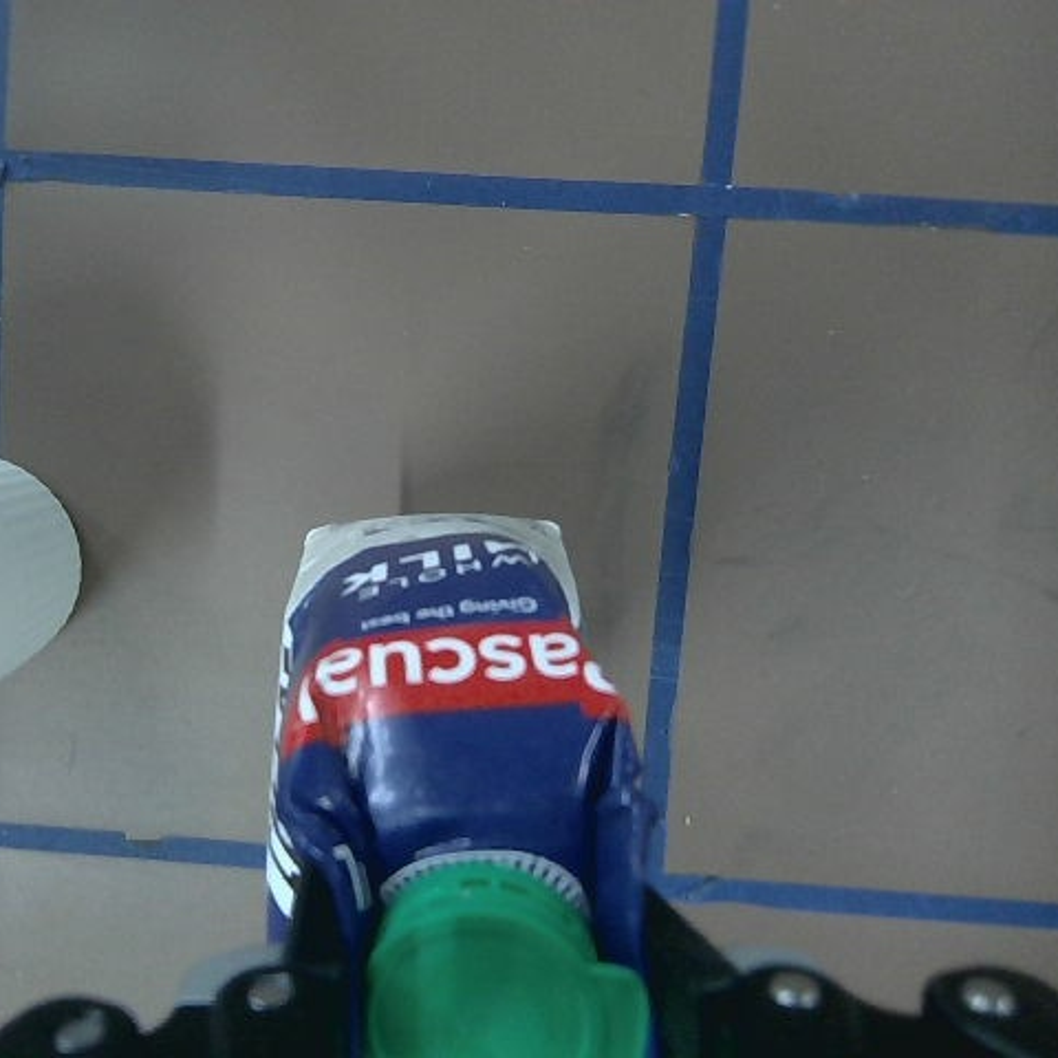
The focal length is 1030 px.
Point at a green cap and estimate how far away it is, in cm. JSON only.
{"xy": [481, 970], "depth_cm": 11.9}
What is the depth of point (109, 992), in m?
0.387
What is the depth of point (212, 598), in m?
0.364
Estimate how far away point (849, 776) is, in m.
0.361
